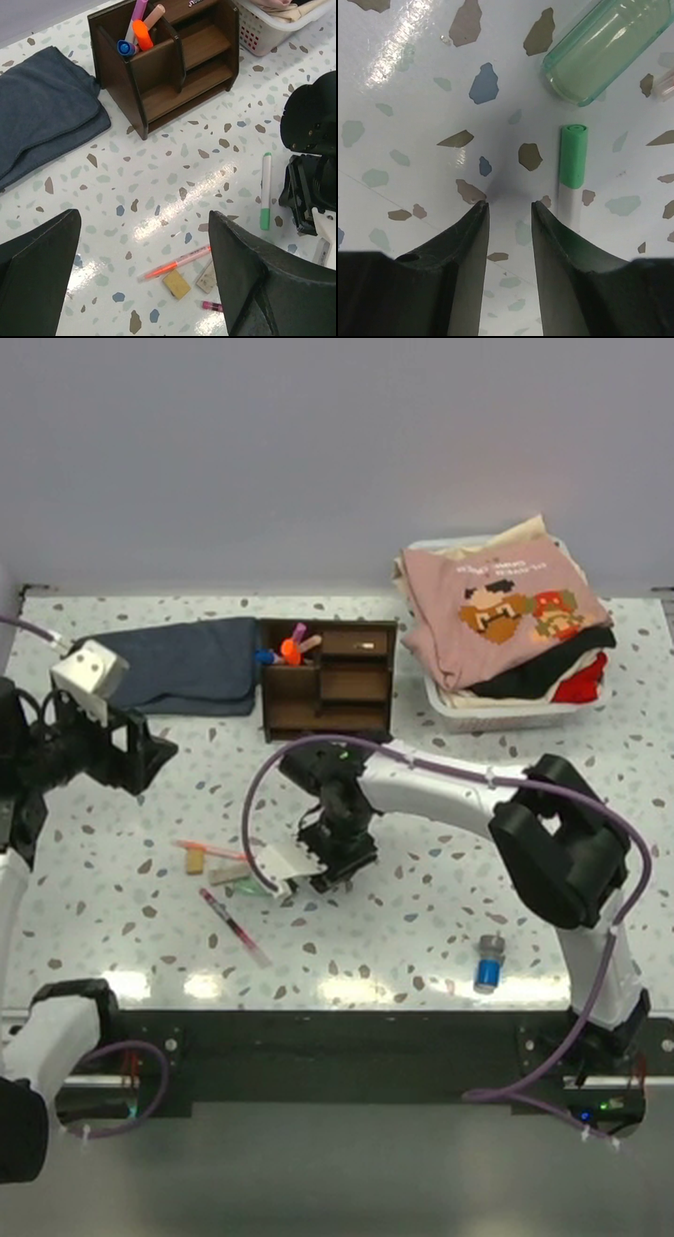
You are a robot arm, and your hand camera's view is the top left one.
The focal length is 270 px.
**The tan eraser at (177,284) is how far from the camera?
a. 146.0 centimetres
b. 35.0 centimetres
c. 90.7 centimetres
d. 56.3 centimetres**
b.

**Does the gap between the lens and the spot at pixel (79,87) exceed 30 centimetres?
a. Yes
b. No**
a.

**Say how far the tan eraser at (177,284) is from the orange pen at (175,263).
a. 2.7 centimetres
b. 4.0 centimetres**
a.

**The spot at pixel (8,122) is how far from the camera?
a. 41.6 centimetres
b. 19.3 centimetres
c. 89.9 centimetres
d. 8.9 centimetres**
a.

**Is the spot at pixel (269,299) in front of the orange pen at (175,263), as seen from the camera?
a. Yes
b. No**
a.

